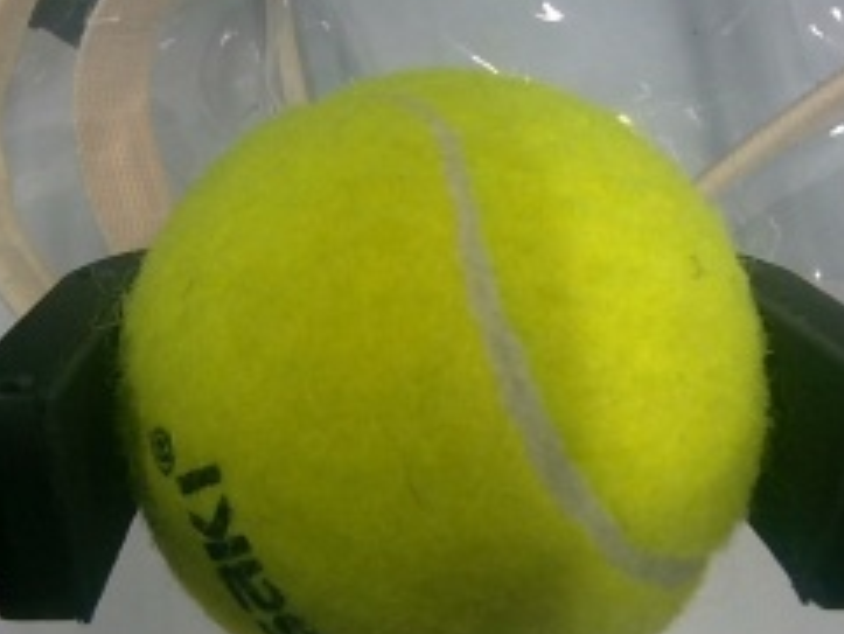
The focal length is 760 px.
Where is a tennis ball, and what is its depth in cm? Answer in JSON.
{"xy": [443, 352], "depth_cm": 6.3}
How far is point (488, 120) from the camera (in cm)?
7.4
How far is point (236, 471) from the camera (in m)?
0.067
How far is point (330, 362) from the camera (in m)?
0.064
